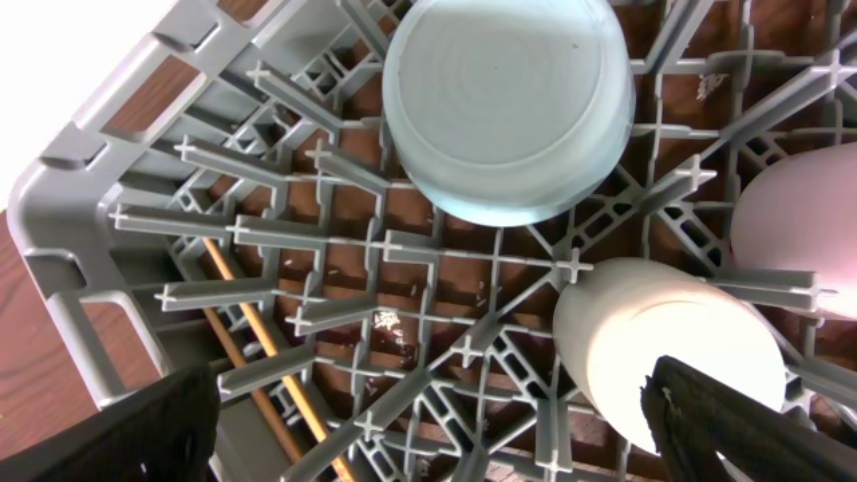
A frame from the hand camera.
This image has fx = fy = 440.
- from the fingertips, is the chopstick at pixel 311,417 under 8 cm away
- nope
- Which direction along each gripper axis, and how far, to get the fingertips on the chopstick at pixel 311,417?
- 6.9 cm left, 13.5 cm down, 12.0 cm forward
